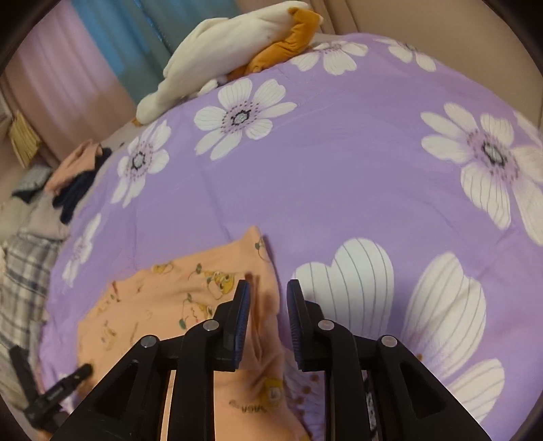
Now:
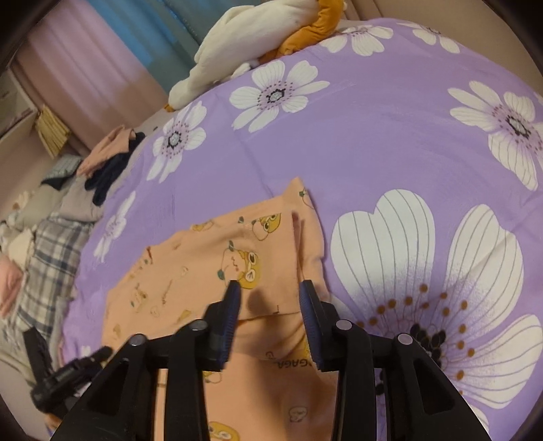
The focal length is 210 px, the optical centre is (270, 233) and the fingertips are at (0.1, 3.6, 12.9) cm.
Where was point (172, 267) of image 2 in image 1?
[137, 309]
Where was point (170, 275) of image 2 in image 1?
[136, 317]
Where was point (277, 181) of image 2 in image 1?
[235, 223]
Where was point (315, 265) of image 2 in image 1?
[270, 322]
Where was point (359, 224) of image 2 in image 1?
[315, 277]
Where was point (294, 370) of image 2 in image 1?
[257, 415]
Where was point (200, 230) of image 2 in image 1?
[161, 272]
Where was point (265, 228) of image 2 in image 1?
[220, 288]
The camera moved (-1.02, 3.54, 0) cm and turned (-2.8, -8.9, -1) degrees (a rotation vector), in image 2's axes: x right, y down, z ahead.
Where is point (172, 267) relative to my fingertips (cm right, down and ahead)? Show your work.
Same point in image 1: (137, 309)
Lens distortion: too large to triangulate
Depth ≈ 21.7 cm
Right of the camera ≈ -11.2 cm
Down from the camera ≈ 3.9 cm
Offset = (right, down, depth) - fingertips = (-11.2, 3.9, 21.7) - (0.1, 3.6, 12.9) = (-11.3, 0.3, 8.8) cm
Between the fingers? no
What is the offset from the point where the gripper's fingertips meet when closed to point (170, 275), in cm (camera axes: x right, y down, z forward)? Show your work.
Same point in image 1: (136, 317)
Lens distortion: too large to triangulate
Depth ≈ 21.1 cm
Right of the camera ≈ -11.1 cm
Down from the camera ≈ 4.7 cm
Offset = (right, down, depth) - fingertips = (-11.1, 4.7, 21.1) - (0.1, 3.6, 12.9) = (-11.2, 1.1, 8.2) cm
Between the fingers? no
